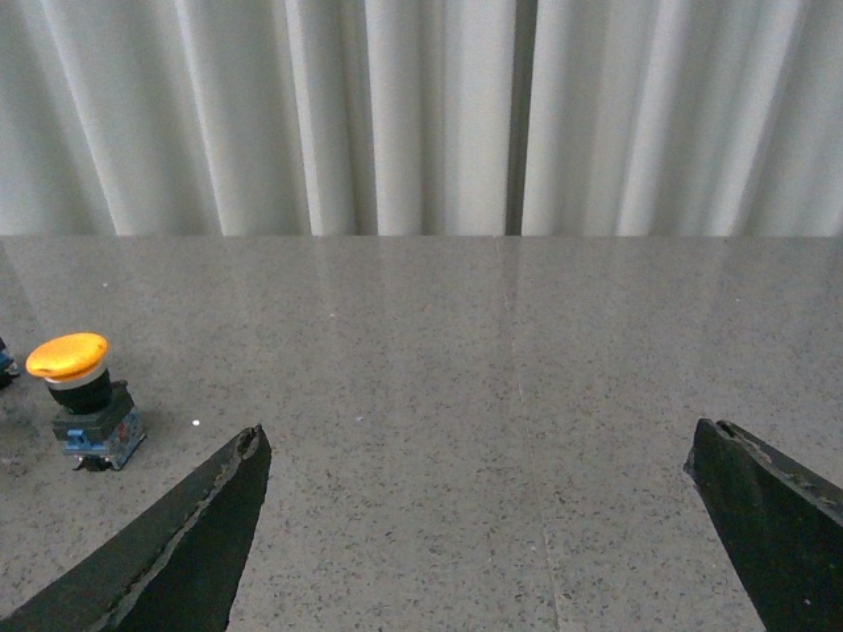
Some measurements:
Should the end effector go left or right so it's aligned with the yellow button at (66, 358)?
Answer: left
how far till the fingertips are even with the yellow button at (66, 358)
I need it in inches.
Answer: approx. 6.1 in
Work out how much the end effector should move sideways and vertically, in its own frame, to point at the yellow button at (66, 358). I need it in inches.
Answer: 7.8 in left / 3.4 in down
